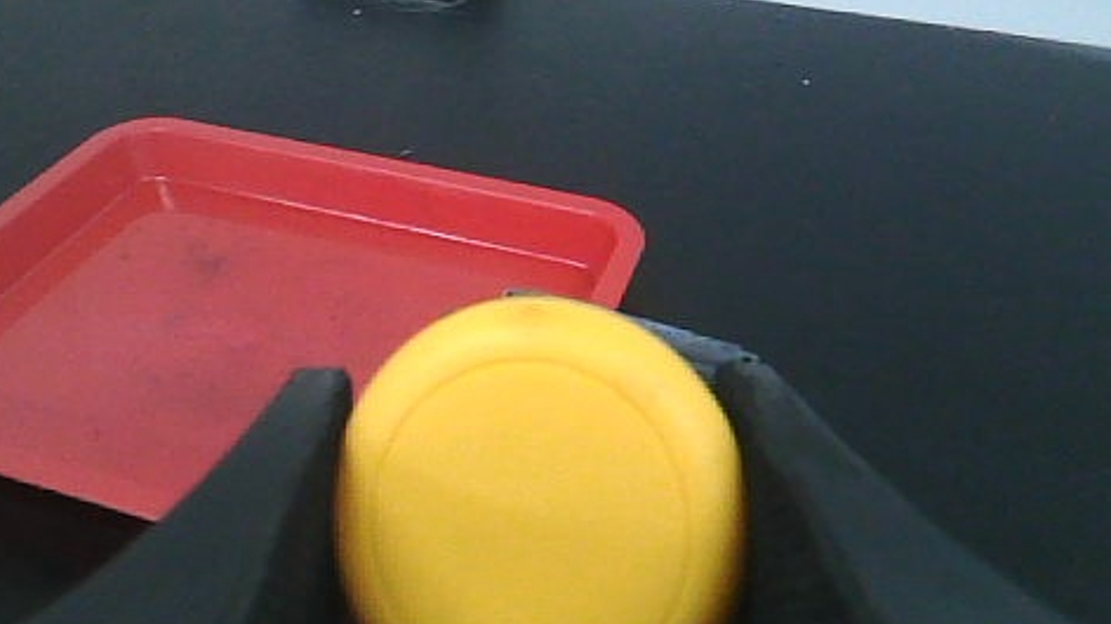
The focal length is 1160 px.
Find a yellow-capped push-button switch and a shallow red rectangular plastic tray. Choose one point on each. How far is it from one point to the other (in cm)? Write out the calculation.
Yellow-capped push-button switch: pixel (540, 476), depth ≈ 10.2 cm
Shallow red rectangular plastic tray: pixel (85, 347), depth ≈ 56.5 cm
Offset in the image plane ≈ 22.4 cm
Depth offset = 56.5 − 10.2 = 46.3 cm
Straight-line distance = √(offset in the image plane² + depth offset²) = √(22.4² + 46.3²) = 51.4 cm
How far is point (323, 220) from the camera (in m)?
0.659
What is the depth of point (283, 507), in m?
0.088
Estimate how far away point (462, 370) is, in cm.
10.5
